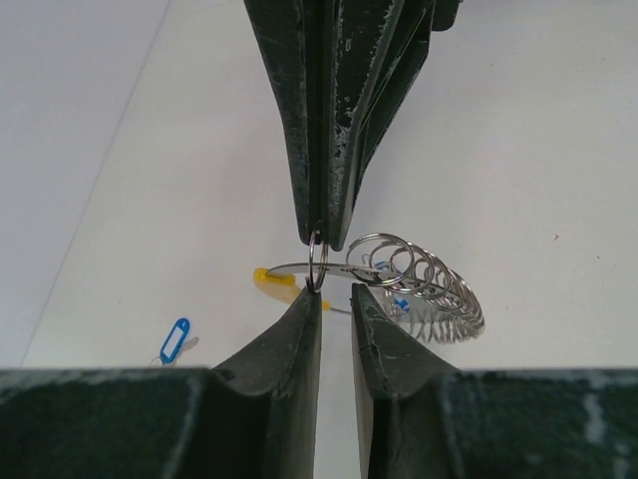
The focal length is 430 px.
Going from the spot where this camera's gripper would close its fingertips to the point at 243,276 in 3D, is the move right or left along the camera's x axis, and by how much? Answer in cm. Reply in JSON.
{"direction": "left", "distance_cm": 7.8}

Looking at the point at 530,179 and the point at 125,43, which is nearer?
the point at 530,179

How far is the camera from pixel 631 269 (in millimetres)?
241

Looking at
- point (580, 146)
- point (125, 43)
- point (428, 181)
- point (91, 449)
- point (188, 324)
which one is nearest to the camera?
point (91, 449)

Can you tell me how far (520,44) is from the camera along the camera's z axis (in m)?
0.328

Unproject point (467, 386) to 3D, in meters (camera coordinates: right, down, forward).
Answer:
(0.011, 0.011, 0.032)

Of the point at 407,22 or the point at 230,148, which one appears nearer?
the point at 407,22

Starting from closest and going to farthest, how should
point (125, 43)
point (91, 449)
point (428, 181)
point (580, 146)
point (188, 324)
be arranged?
point (91, 449) → point (580, 146) → point (428, 181) → point (188, 324) → point (125, 43)

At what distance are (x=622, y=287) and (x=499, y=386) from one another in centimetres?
26.5

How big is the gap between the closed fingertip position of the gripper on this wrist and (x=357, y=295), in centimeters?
2.0

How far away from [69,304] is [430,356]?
61.9 centimetres

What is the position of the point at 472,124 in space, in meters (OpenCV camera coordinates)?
(0.120, -0.090, 0.330)

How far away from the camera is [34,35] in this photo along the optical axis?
1.897 ft

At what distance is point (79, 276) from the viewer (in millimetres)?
597

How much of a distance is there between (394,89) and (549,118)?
0.211 m

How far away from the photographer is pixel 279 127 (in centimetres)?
46.1

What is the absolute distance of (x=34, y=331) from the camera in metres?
0.617

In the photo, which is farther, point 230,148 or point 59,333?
point 59,333

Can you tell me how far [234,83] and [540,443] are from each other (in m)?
0.558

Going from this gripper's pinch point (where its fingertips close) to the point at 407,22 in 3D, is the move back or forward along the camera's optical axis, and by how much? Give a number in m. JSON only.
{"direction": "back", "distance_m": 0.026}

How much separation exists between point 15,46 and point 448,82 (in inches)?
21.60

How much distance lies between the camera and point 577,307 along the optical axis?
25.0cm

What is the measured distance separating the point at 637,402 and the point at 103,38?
2.507 ft

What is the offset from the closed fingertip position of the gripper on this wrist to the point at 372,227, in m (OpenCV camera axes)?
(0.038, -0.029, 0.203)

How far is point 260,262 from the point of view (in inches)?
16.28

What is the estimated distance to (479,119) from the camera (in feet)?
1.074

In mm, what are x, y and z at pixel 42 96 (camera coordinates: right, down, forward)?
(-370, -192, 592)
